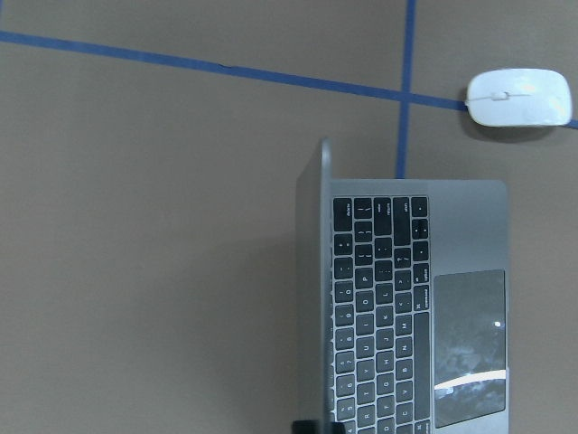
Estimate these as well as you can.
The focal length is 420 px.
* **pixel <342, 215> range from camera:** 33.5 cm
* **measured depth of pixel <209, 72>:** 40.5 cm
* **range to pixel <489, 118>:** 42.2 cm
